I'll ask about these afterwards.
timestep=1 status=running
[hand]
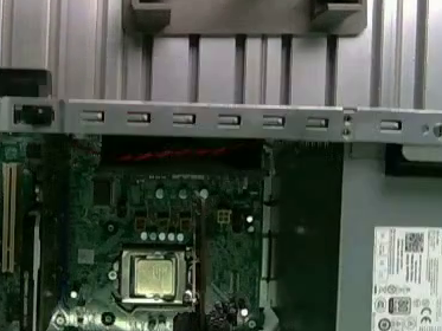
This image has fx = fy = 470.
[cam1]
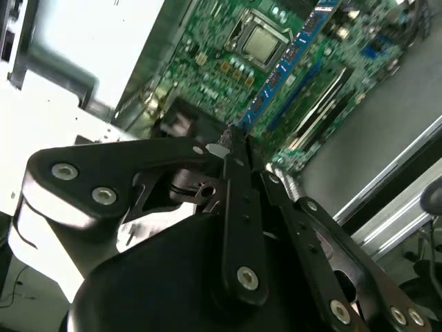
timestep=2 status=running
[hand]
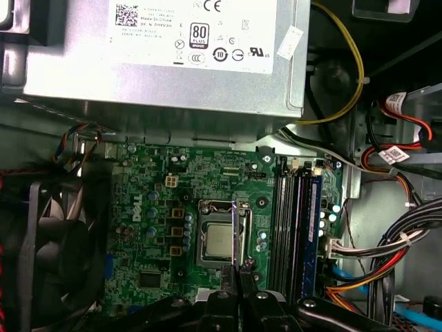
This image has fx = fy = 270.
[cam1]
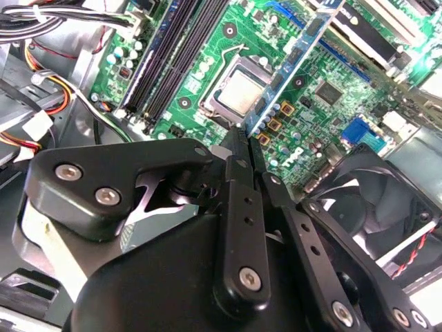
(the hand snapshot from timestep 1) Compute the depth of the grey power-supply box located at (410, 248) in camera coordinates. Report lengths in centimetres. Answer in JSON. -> {"result_cm": 26}
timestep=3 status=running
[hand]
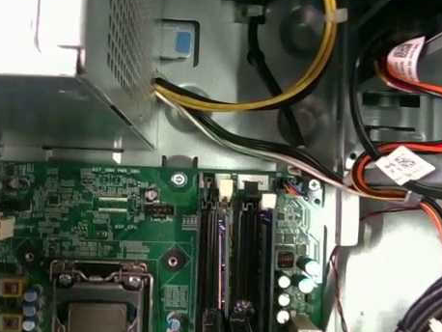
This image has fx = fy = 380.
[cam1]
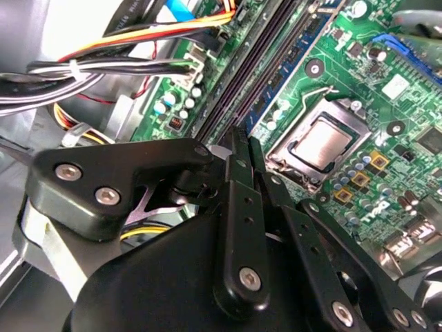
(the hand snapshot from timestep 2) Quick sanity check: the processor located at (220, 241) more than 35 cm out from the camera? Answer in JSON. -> {"result": false}
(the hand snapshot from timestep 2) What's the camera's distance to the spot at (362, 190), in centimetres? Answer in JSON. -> {"result_cm": 29}
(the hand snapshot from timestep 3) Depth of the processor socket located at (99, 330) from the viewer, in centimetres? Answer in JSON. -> {"result_cm": 19}
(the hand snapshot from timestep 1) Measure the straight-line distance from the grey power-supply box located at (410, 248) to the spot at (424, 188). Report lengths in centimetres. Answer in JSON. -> {"result_cm": 3}
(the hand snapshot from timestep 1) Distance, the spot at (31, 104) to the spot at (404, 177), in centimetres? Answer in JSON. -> {"result_cm": 20}
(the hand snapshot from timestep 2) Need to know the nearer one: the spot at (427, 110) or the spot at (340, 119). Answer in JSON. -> {"result": "spot at (427, 110)"}
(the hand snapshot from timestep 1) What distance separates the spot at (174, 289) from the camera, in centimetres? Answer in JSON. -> {"result_cm": 38}
